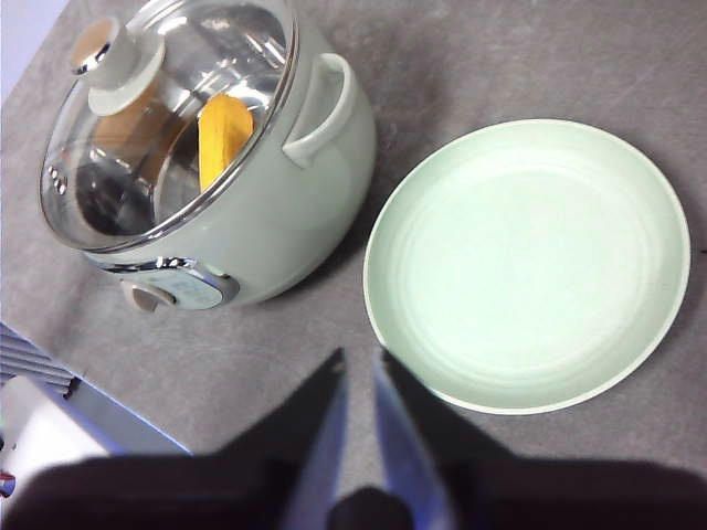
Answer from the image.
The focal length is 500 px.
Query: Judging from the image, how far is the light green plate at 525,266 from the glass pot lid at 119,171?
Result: 12.9 inches
